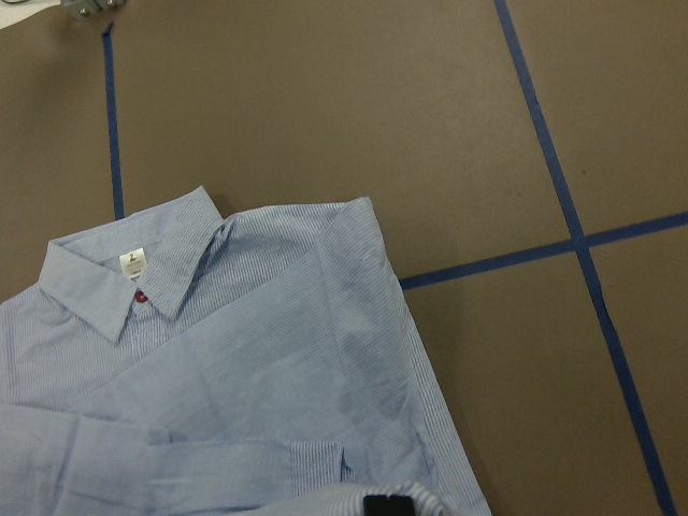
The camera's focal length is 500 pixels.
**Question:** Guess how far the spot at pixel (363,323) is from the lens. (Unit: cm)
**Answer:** The camera is 39.6 centimetres from the spot at pixel (363,323).

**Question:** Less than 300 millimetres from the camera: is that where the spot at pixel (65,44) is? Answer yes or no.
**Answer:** No.

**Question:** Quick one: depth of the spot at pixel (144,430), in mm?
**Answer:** That's 410 millimetres.

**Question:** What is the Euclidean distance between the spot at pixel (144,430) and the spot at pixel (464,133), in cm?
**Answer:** I get 37.0 centimetres.

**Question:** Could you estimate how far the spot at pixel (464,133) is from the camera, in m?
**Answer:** The spot at pixel (464,133) sits about 0.435 metres away.

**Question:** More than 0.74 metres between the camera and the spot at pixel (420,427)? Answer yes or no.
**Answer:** No.

